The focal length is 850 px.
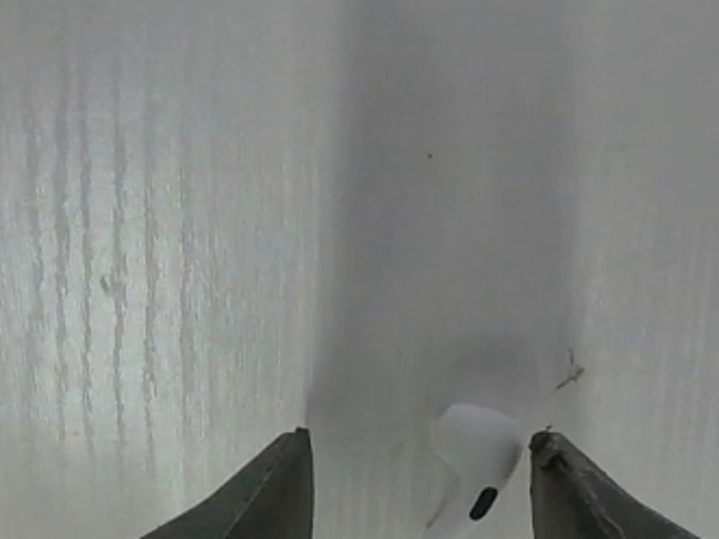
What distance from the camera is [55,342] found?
0.502 ft

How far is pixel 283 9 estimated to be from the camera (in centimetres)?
13.8

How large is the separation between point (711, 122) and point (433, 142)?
47mm

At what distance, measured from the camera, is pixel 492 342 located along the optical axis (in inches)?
5.94

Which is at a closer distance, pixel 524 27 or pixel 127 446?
pixel 524 27

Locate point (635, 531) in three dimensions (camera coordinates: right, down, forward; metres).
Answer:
(0.032, 0.030, 0.093)

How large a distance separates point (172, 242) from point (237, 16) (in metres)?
0.038

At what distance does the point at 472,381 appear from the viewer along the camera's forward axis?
153 millimetres

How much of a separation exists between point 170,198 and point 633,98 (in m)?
0.078

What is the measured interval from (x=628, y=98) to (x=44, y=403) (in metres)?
0.115

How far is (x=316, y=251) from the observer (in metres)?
0.148

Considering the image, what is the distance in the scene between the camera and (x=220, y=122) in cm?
14.3

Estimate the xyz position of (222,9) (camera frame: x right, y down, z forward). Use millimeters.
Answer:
(-21, -40, 138)

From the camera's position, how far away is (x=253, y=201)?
14.6 cm

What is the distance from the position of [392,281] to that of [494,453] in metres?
0.039

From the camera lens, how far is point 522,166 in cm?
14.3

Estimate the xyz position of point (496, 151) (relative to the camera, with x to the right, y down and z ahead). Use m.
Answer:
(0.023, -0.020, 0.142)

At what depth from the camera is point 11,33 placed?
140 millimetres

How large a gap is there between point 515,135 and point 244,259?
5.0 cm
